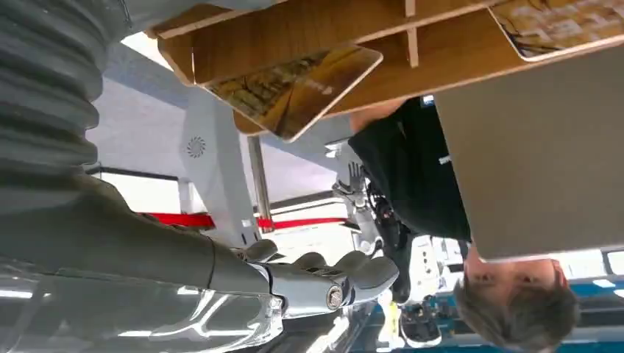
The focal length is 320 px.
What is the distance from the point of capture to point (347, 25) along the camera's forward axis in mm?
140

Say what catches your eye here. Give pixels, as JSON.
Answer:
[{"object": "card", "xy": [294, 88]}]

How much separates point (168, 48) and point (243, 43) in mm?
34

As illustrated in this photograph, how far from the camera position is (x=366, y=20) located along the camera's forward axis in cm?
13.8

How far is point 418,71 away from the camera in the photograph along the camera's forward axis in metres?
0.158

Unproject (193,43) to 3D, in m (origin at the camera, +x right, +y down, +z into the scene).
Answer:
(-0.060, -0.068, 0.159)

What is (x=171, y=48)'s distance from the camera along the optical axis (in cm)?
14.0

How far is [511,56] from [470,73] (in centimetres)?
2.0

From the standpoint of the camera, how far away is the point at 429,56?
0.520 feet

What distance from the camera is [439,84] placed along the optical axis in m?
0.153

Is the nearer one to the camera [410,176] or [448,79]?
[448,79]

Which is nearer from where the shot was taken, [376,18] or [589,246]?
[376,18]

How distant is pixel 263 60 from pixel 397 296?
73.06 inches

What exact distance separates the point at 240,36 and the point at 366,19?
0.060m

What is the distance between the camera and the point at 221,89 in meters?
0.151

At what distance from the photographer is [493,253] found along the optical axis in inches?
8.64

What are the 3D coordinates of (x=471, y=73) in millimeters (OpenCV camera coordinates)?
(76, -50, 151)

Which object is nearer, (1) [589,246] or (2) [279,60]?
(2) [279,60]
